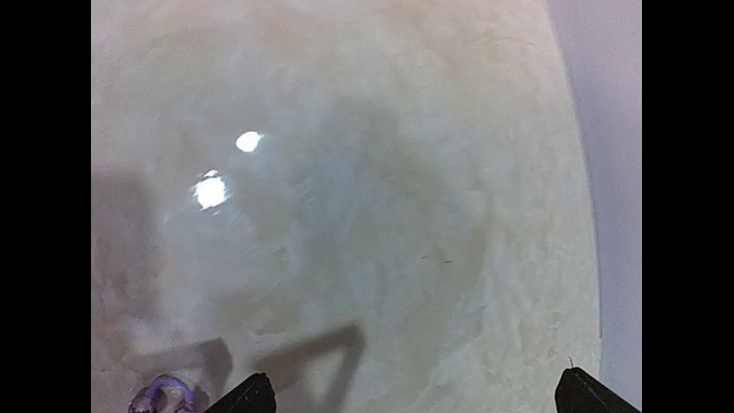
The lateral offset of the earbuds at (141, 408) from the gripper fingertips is 10.6cm left.
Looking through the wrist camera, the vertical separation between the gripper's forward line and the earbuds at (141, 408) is 1.8cm down.
